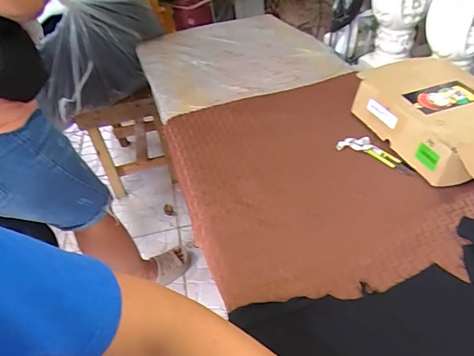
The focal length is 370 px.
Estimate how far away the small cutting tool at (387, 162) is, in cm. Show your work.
Opposite edges: (369, 148), (413, 175)
Physical size across the line of sight ≈ 9.3 cm
Apparent size = sqrt((413 - 369)^2 + (175 - 148)^2) = 52 px
Distance from the camera = focal length * physical size / apparent size = 370 * 9.3 / 52 = 66.2 cm
